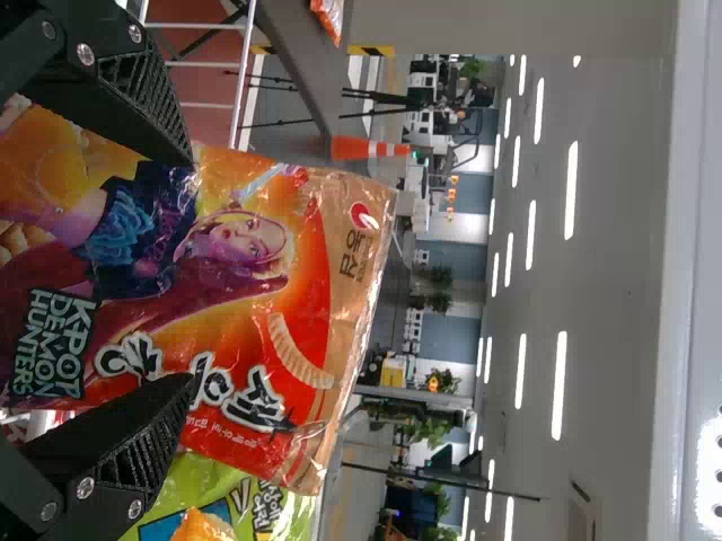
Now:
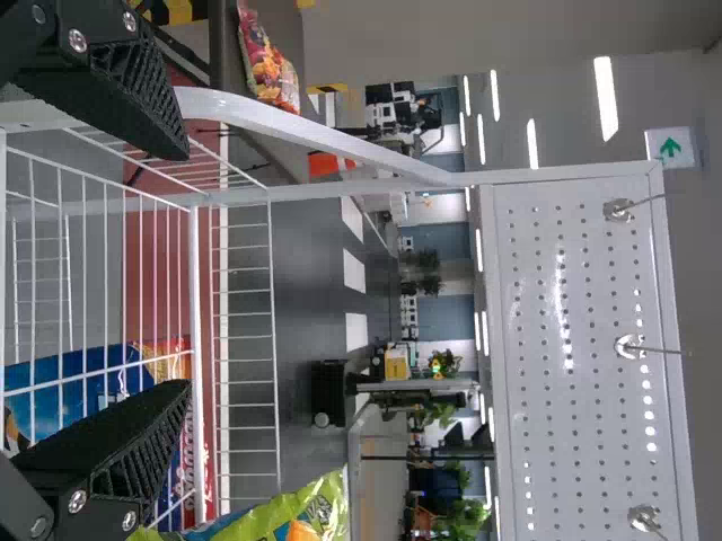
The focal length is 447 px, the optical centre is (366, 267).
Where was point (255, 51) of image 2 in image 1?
out of view
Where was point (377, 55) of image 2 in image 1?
[433, 19]
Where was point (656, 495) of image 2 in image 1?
out of view
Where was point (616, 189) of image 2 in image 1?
out of view
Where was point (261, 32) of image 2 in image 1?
out of view
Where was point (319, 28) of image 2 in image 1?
out of view
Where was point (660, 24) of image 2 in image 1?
out of view
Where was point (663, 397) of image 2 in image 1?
out of view
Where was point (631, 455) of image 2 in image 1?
out of view
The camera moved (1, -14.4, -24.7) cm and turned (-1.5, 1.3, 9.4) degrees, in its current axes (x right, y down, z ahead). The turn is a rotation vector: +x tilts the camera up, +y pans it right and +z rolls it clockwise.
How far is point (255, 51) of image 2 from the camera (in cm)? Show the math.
Match in image 1: out of view, so can't triangulate
Depth by eye ≈ 115.5 cm
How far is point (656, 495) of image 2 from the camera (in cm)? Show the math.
Match in image 1: out of view, so can't triangulate
Depth by eye ≈ 45.7 cm
